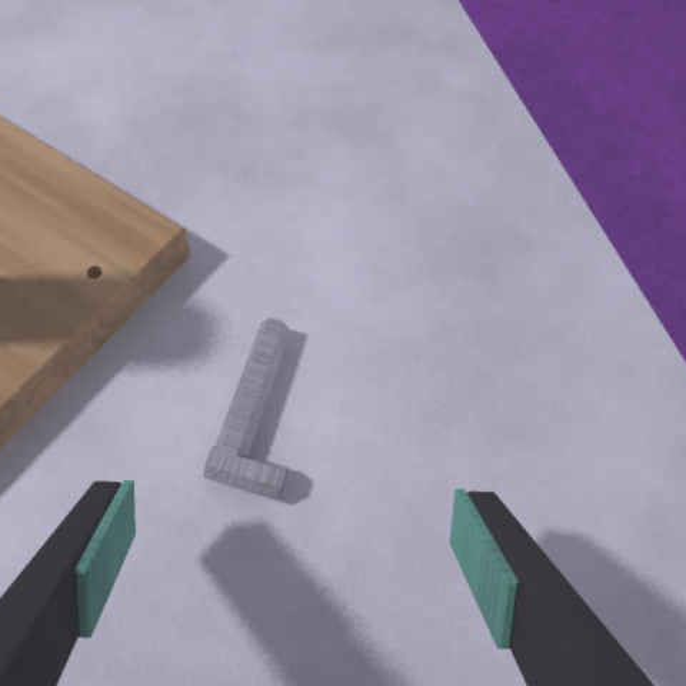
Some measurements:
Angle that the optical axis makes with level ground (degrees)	60°
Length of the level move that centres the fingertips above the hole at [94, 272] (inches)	3.4 in
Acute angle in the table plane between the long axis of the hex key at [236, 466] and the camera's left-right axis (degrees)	76°
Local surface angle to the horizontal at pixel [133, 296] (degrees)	90°
